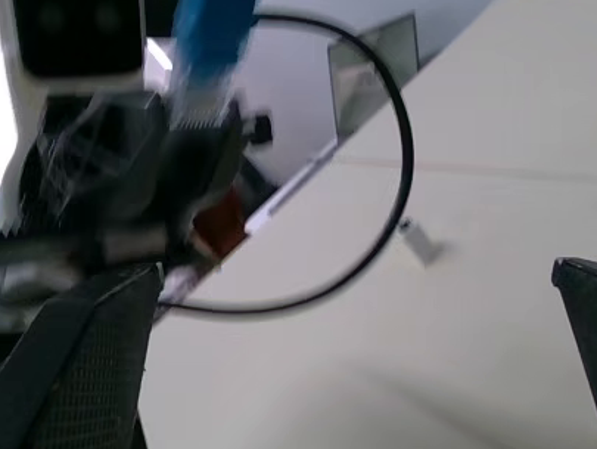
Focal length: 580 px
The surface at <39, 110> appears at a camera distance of 17.9 centimetres.
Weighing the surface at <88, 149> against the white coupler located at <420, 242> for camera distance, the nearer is the surface at <88, 149>.
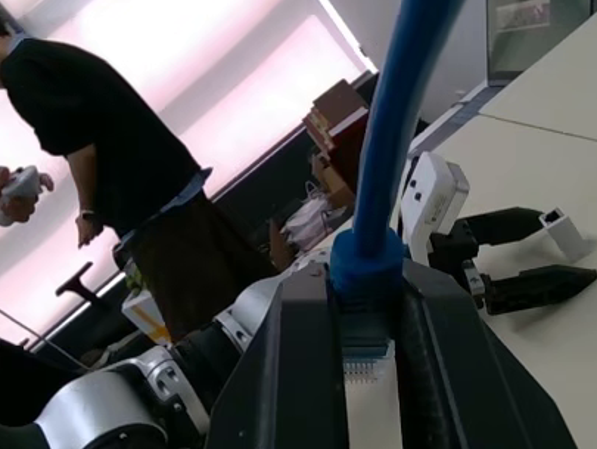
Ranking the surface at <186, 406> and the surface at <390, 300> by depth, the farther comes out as the surface at <186, 406>.
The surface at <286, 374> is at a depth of 6.6 centimetres.
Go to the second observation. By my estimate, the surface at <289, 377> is 6.5 centimetres from the camera.
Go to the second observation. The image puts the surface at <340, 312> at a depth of 9.1 centimetres.
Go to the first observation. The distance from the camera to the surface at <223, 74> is 15.0 centimetres.
